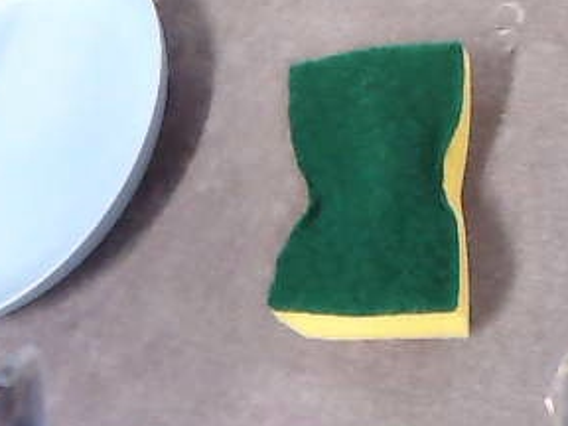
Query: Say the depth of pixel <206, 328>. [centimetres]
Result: Approximately 35 centimetres
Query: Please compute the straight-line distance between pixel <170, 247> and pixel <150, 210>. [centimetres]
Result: Approximately 2 centimetres
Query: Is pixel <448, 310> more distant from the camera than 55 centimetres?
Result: No
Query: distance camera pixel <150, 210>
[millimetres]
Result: Approximately 381 millimetres
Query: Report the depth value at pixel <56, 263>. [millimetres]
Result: Approximately 358 millimetres
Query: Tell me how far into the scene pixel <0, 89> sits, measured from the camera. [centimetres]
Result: Approximately 44 centimetres
